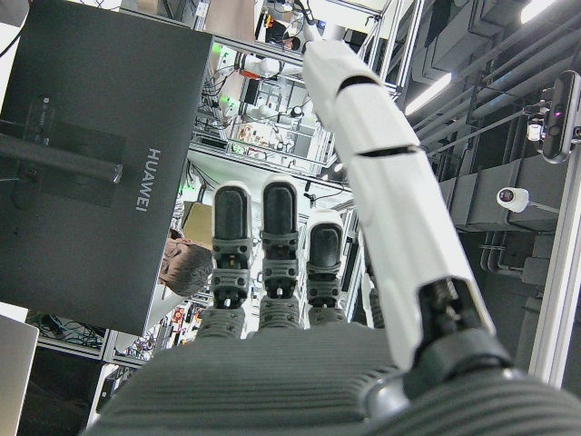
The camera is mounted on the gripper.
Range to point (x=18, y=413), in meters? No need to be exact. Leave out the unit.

0.74

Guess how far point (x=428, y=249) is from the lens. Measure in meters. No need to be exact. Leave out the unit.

0.08

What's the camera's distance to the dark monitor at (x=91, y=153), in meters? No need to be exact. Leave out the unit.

0.69

